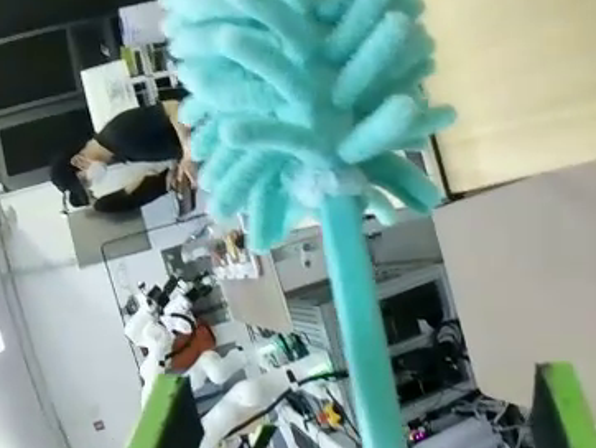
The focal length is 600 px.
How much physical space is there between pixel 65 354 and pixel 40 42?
11.885 ft

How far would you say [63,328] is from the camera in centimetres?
624.5

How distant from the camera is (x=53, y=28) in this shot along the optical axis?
21.088ft

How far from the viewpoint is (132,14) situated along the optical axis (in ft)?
15.012

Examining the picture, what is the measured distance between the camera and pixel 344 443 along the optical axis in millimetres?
2352

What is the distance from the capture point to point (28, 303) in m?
6.198

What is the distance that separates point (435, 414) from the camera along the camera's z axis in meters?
2.593

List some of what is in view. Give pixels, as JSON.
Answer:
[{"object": "duster", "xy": [292, 23]}]

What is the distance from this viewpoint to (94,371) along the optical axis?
6.264 meters

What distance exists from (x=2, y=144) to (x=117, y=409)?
11.188 feet

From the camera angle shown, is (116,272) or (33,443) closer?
(33,443)

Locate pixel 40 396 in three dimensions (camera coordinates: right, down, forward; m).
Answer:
(-2.772, 1.823, 5.786)

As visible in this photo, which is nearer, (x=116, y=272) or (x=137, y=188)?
(x=137, y=188)

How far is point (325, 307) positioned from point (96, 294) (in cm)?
469.2

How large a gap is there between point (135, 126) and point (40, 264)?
14.817 feet

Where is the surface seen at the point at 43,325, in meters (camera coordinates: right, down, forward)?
(-2.858, 1.127, 6.199)

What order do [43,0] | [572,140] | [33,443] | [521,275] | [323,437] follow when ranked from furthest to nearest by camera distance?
[43,0], [33,443], [323,437], [521,275], [572,140]

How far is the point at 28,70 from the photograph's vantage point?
6.468 metres
